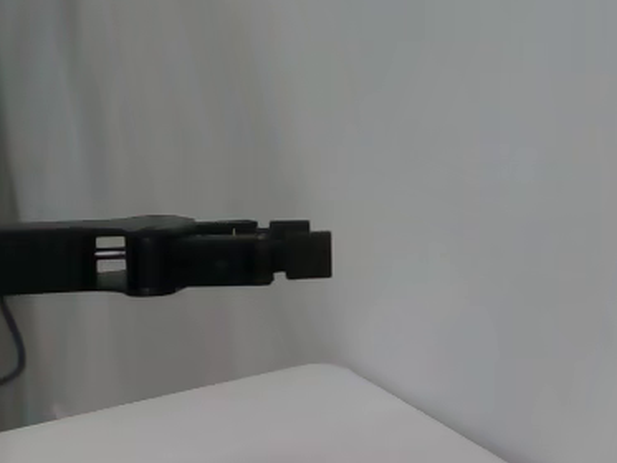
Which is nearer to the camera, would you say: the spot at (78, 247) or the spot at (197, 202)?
The spot at (78, 247).
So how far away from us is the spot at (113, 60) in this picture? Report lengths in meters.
Roughly 1.186 meters.
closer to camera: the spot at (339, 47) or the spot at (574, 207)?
The spot at (574, 207).
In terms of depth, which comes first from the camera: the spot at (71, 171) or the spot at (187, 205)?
The spot at (187, 205).
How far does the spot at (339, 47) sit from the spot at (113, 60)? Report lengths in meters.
Roughly 0.471 meters.
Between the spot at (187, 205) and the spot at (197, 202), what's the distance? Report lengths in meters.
Roughly 0.024 meters.
